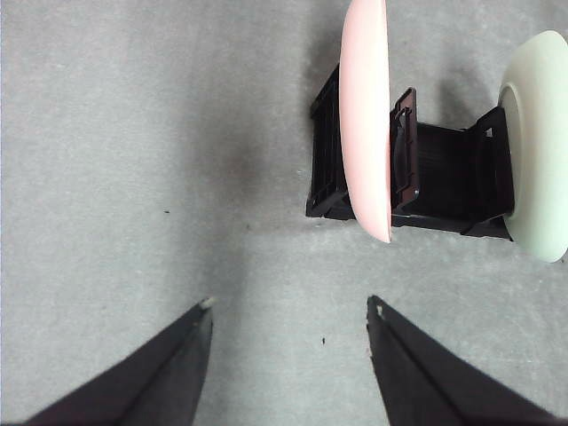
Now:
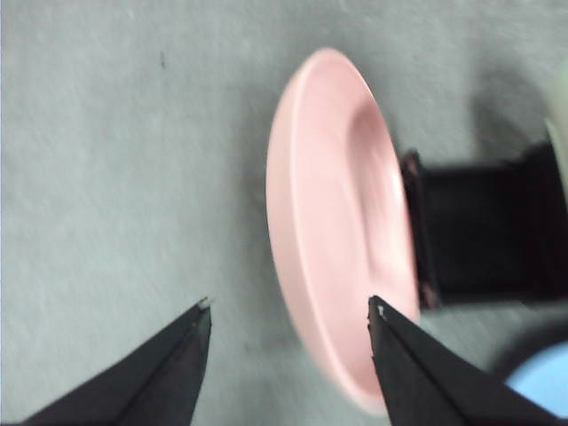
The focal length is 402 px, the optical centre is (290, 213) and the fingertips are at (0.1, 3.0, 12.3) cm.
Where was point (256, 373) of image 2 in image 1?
[251, 249]
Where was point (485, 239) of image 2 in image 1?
[441, 180]
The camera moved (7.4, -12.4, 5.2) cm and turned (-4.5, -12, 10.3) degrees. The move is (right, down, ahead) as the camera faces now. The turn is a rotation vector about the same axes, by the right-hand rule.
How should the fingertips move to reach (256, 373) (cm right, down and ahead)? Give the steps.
Match in image 1: (251, 249)
Lens distortion: small
Without the rotation = (251, 249) rotated by (4.5, 12, -10.3) degrees = (339, 216)
Disparity in y = 216 − 373 = -157 px
Pixels from centre = 216 − 213 = 3 px
Depth = (focal length × move down − pixels from centre × move ahead) / disparity = (402 × (-12.4) − 3 × 5.2) / (-157) = (-4984.8 − 15.6) / (-157) = -5000.4 / (-157) = 31.8 cm
Right of the camera = (x − centre x) × depth / focal length = (256 − 290) × 31.8 / 402 = -2.7 cm
Down from the camera = (y − centre y) × depth / focal length = (373 − 213) × 31.8 / 402 = 12.7 cm
From the fingertips = (right, down, depth) − fingertips = (-2.7, 12.7, 31.8) − (0.1, 3.0, 12.3) = (-2.8, 9.7, 19.5) cm
Between the fingers? no
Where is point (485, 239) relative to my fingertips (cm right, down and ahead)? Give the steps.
Match in image 1: (441, 180)
Lens distortion: small
Without the rotation = (441, 180) rotated by (4.5, 12, -10.3) degrees = (536, 105)
Disparity in y = 105 − 239 = -134 px
Pixels from centre = 105 − 213 = -108 px
Depth = (focal length × move down − pixels from centre × move ahead) / disparity = (402 × (-12.4) − (-108) × 5.2) / (-134) = (-4984.8 − (-561.6)) / (-134) = -4423.2 / (-134) = 33.0 cm
Right of the camera = (x − centre x) × depth / focal length = (485 − 290) × 33.0 / 402 = 16.0 cm
Down from the camera = (y − centre y) × depth / focal length = (239 − 213) × 33.0 / 402 = 2.1 cm
From the fingertips = (right, down, depth) − fingertips = (16.0, 2.1, 33.0) − (0.1, 3.0, 12.3) = (15.9, -0.9, 20.7) cm
Between the fingers? no
